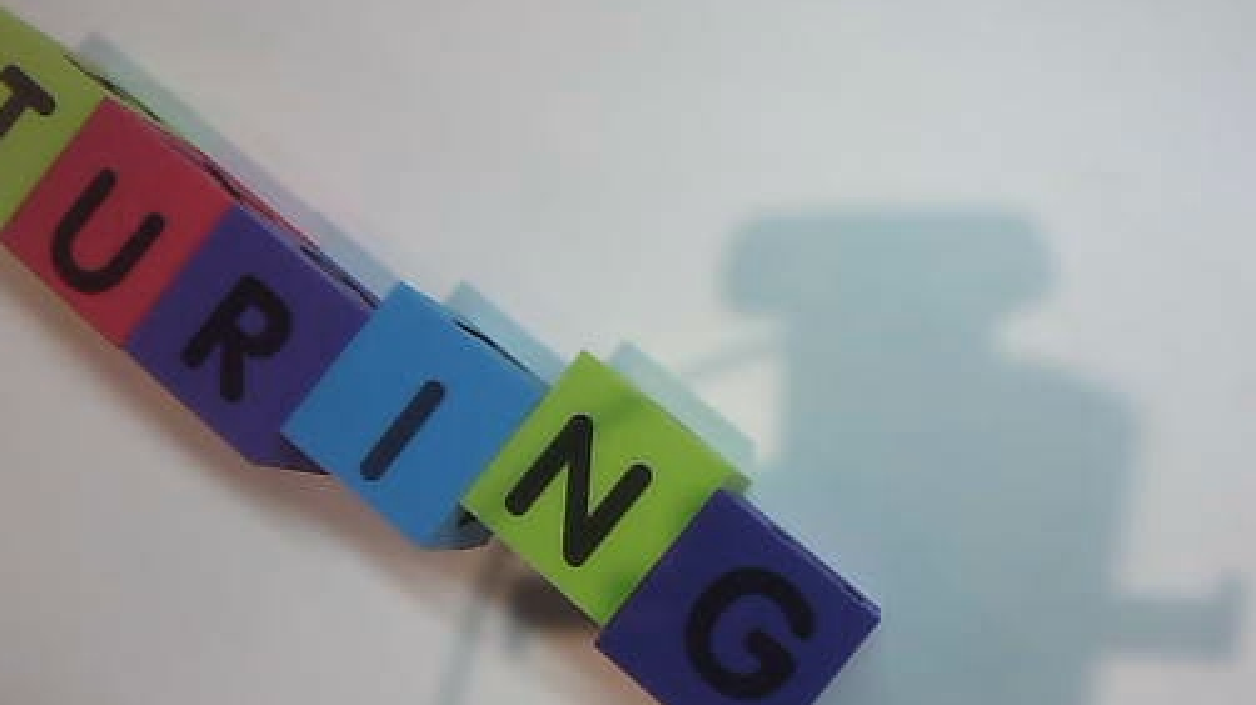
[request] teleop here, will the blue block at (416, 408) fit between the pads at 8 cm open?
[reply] Yep.
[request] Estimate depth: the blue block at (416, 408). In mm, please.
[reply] 291 mm.
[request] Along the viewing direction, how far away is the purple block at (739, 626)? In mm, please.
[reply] 273 mm.
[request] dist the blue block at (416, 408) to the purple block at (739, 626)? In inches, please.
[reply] 4 in.
